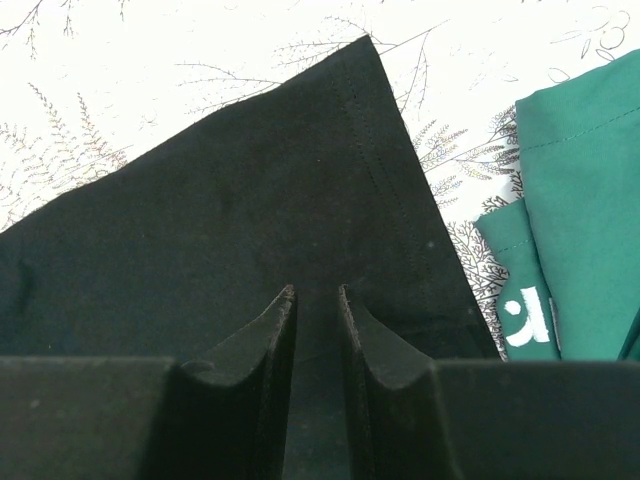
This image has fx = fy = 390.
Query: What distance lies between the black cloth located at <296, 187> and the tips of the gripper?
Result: Around 5.5 cm to the black cloth located at <296, 187>.
